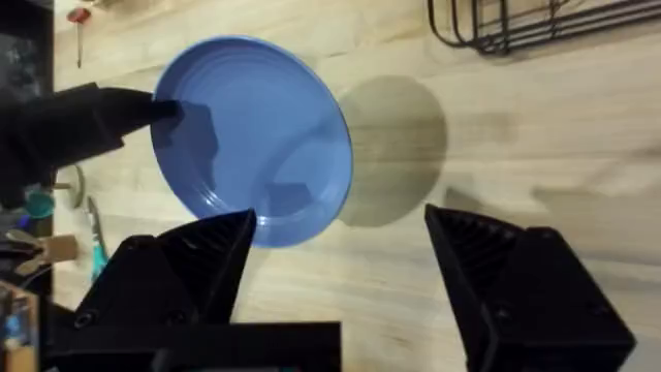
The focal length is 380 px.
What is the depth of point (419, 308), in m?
0.410
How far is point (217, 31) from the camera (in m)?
0.592
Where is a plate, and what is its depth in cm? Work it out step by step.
Location: (253, 140)
Edges: (155, 91), (349, 188)
Span in pixels = sqrt((349 - 155)^2 + (188 - 91)^2) = 217 px
Actual span ≈ 17.4 cm
Distance from the camera = focal length * actual span / span in pixels = 380 * 17.4 / 217 = 30.5 cm
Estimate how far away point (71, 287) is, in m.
0.863
